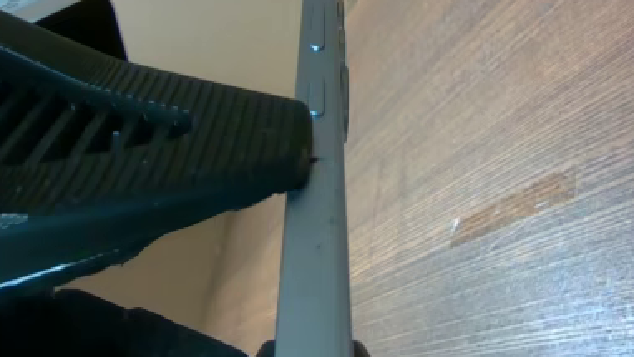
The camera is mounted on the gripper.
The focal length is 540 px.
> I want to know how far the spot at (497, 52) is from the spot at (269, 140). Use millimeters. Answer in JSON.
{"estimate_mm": 297}
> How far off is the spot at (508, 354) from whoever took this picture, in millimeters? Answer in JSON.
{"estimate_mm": 238}
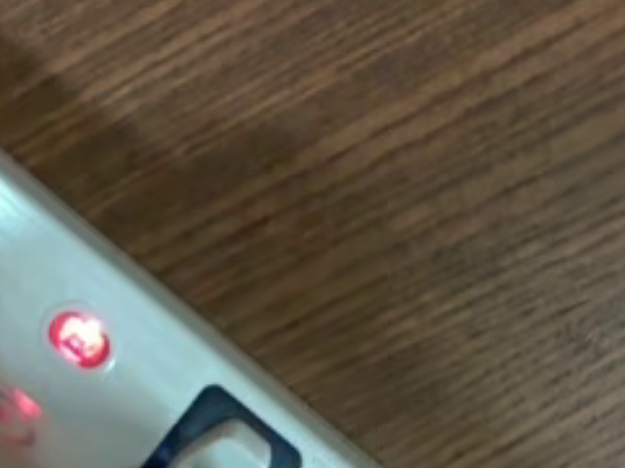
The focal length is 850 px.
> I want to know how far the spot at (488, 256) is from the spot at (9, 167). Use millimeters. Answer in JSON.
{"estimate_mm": 69}
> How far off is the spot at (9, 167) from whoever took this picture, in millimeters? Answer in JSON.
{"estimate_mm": 102}
